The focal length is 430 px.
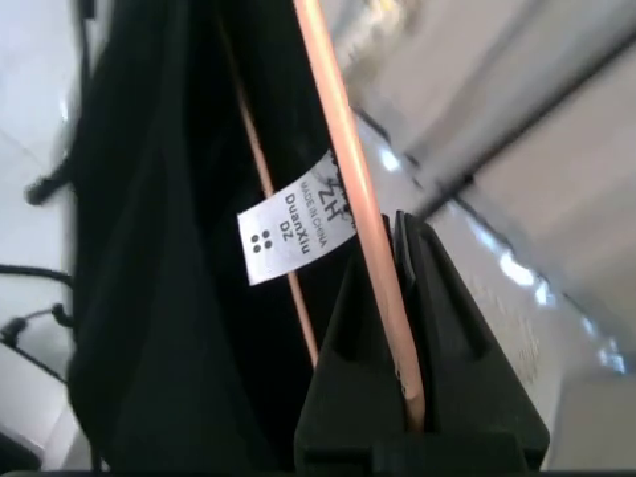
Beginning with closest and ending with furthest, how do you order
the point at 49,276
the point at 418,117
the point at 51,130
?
the point at 49,276 → the point at 51,130 → the point at 418,117

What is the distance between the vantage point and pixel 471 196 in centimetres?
154.5

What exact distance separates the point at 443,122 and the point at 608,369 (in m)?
1.187

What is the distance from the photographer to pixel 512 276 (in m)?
1.616

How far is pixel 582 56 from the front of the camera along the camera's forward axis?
107.1 centimetres

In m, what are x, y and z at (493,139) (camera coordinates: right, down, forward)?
(0.580, -0.326, 1.364)

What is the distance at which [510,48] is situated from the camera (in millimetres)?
1193

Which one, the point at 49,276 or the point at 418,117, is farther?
the point at 418,117

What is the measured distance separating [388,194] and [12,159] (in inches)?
44.35

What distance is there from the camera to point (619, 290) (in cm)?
139.0

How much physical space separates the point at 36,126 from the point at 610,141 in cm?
159.1

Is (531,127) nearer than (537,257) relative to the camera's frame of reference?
Yes

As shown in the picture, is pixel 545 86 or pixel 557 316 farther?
pixel 557 316

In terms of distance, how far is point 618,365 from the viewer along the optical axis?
5.210 ft

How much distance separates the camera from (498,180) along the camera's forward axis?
1.436 m

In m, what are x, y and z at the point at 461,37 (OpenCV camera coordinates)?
(0.438, -0.611, 1.261)

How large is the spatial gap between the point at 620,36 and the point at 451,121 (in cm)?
54.9

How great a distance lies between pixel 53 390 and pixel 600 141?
4.707ft

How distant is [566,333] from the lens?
160.7 cm

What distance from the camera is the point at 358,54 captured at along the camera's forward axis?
1516 millimetres

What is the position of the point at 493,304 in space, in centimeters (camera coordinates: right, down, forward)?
(65.8, 24.6, 154.7)

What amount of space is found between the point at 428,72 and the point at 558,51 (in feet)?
1.337

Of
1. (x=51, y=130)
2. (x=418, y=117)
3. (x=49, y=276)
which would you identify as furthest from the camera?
(x=418, y=117)
